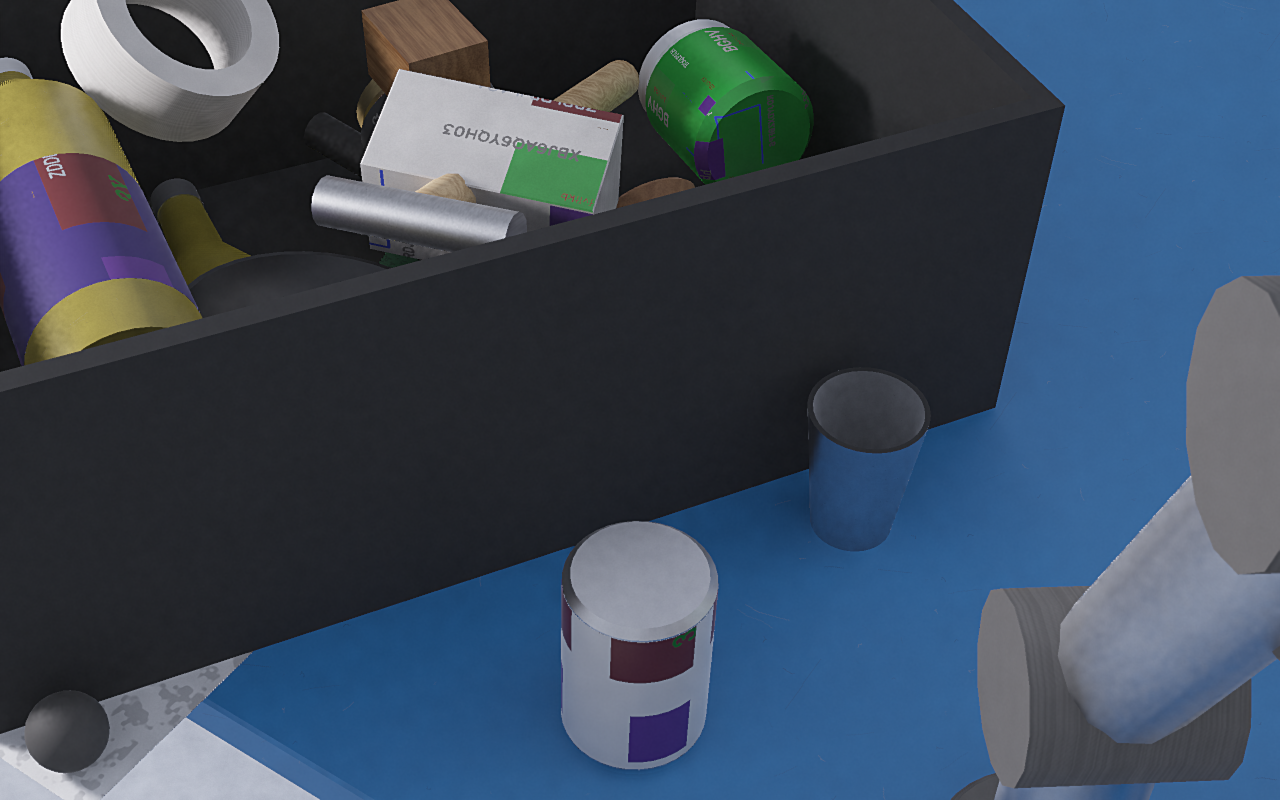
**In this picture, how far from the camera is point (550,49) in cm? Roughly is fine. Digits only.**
130

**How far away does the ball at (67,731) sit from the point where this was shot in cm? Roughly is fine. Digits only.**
89

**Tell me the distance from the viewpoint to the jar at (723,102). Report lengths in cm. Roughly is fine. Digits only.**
110

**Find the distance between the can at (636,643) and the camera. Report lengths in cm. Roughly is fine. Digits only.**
85

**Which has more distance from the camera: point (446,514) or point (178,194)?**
point (178,194)

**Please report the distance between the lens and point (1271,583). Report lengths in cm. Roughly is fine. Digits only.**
56

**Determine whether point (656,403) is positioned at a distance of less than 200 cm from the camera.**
Yes.

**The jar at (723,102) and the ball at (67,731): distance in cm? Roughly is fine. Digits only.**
51

